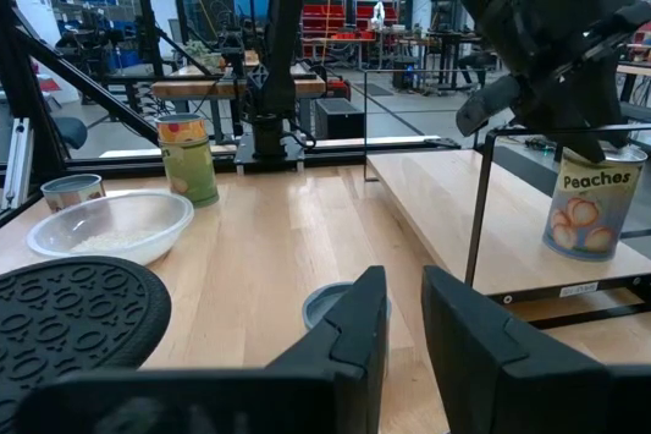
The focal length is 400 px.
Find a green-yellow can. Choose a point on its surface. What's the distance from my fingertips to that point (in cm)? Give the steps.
Where the fingertips would meet: at (406, 289), depth ≈ 10.9 cm
Green-yellow can: at (186, 157), depth ≈ 54.5 cm
Ahead = object depth - fingertip depth = 54.5 - 10.9 = 43.6 cm
Right of the fingertips ≈ -26.0 cm
Down from the fingertips ≈ -10.7 cm
Straight-line distance = sqrt(ahead^2 + right^2 + down^2) = sqrt(43.6^2 + (-26.0)^2 + (-10.7)^2) = 51.9 cm
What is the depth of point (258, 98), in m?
0.68
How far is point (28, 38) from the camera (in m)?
0.57
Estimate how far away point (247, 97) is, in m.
0.71
